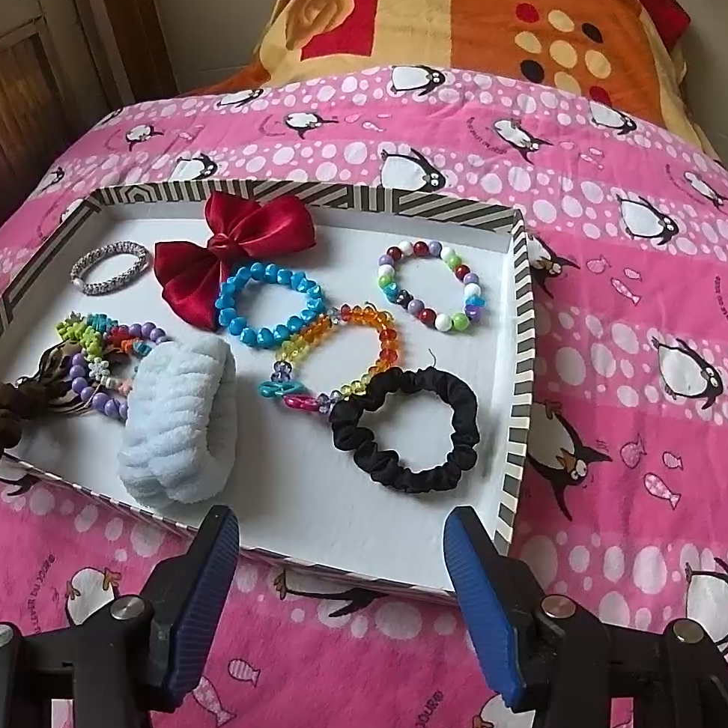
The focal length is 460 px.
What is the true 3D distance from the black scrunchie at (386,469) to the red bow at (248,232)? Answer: roughly 18.0 centimeters
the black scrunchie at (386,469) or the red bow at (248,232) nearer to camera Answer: the black scrunchie
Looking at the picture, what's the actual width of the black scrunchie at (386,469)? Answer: roughly 6.5 centimeters
